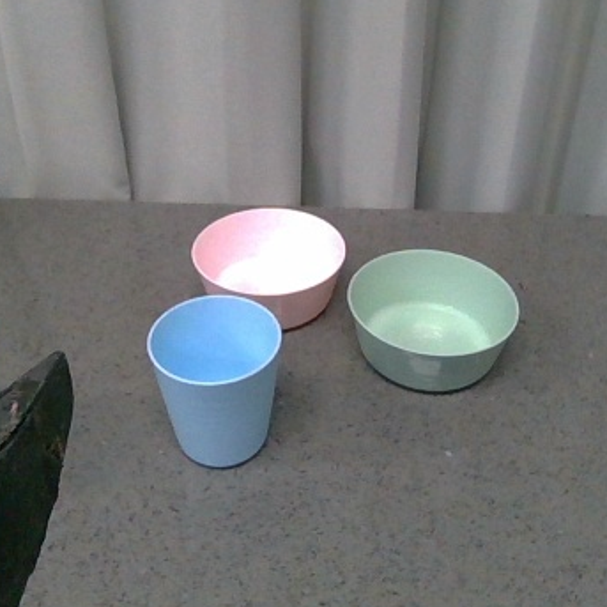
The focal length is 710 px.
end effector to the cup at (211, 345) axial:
10.7 in
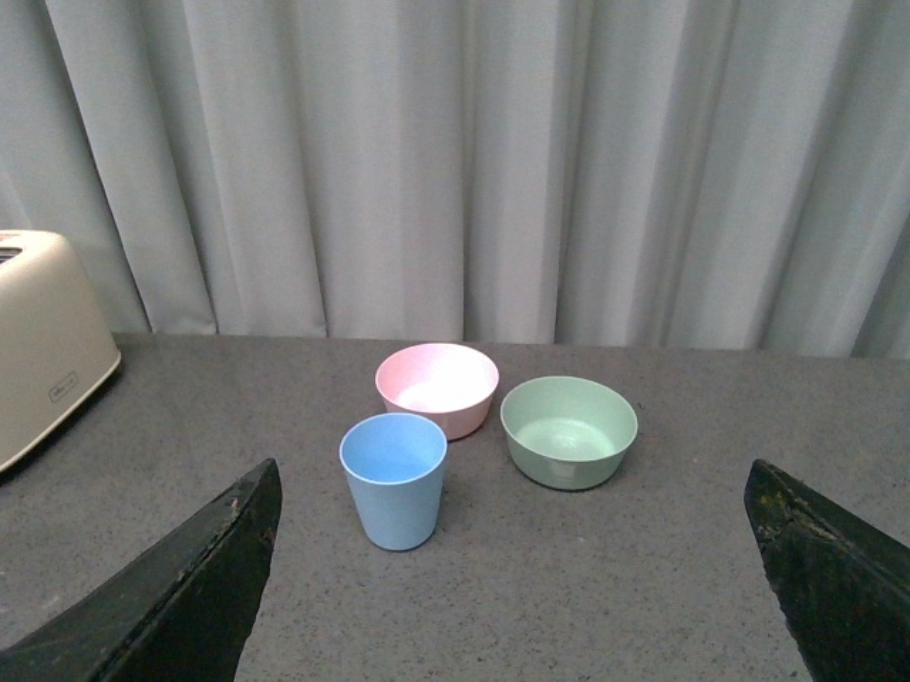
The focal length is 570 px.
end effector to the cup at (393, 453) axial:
10.7 in
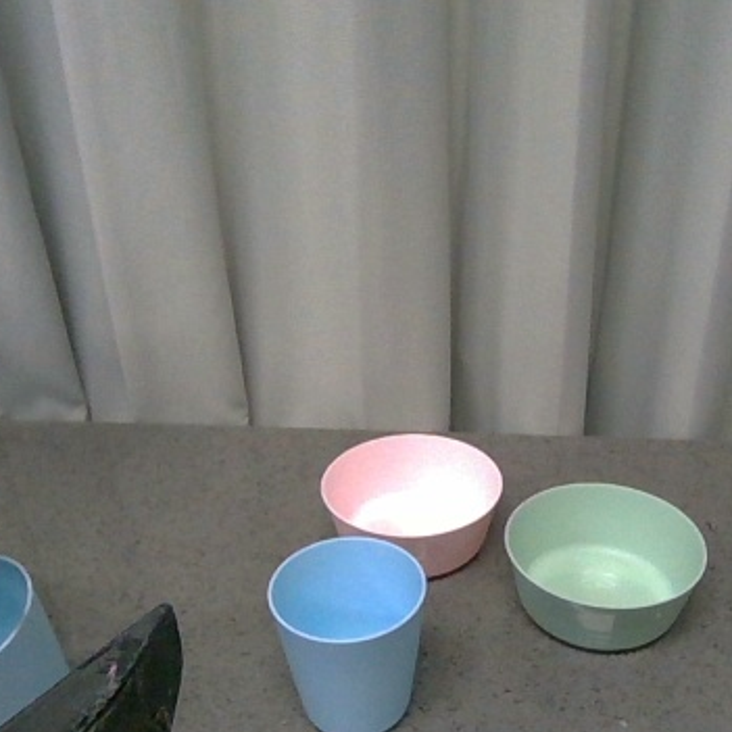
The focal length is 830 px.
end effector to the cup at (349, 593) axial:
10.7 in
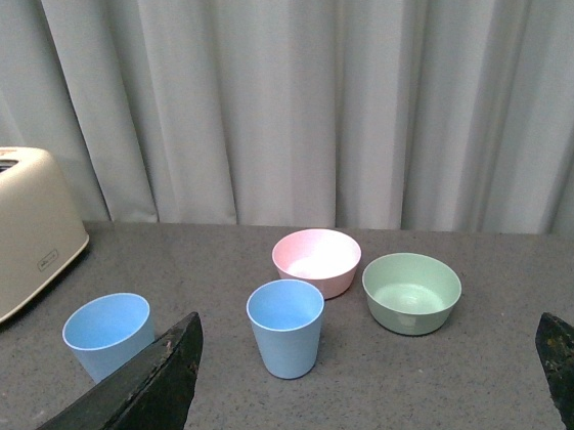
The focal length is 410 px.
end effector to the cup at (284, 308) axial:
10.7 in
